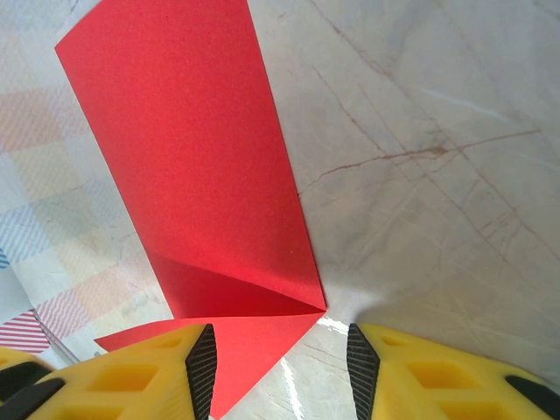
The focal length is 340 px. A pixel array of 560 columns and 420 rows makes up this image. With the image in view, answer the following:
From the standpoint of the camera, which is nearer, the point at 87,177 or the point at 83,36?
the point at 83,36

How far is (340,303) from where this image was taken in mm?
92

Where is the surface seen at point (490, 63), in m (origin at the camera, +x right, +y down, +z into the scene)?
(0.032, -0.022, 0.050)

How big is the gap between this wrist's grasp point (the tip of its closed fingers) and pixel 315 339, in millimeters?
17

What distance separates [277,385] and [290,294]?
0.174 ft

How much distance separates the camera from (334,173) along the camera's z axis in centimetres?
7.6

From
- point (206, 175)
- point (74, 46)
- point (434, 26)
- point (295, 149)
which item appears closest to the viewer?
point (434, 26)

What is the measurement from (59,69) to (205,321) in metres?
0.124

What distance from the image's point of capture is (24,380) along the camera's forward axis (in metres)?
0.129

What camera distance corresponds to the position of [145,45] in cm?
10.0

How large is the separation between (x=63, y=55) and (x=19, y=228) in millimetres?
292

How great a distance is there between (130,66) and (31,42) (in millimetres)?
79

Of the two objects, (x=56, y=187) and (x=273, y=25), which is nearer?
(x=273, y=25)

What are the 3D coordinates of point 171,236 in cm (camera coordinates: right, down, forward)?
(-4.2, 1.0, 13.8)

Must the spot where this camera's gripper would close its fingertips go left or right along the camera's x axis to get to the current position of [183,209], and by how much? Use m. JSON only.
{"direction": "left", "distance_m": 0.035}

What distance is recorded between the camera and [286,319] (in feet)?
0.357

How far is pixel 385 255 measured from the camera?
0.076 meters

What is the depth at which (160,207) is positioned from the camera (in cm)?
13.4

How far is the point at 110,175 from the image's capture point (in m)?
0.153

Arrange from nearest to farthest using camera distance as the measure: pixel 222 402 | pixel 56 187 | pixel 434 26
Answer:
pixel 434 26
pixel 222 402
pixel 56 187

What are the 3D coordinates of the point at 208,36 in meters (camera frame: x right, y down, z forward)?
(-0.016, -0.042, 0.083)

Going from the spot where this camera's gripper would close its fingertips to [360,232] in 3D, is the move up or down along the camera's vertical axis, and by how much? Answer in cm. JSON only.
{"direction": "up", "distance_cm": 3.0}

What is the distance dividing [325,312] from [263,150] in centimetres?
4.8

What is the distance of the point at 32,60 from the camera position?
0.156 meters

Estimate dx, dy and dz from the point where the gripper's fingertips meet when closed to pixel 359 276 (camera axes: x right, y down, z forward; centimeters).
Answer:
(1.9, -1.9, -0.9)

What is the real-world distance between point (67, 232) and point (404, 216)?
23.9 centimetres

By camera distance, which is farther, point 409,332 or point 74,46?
point 74,46
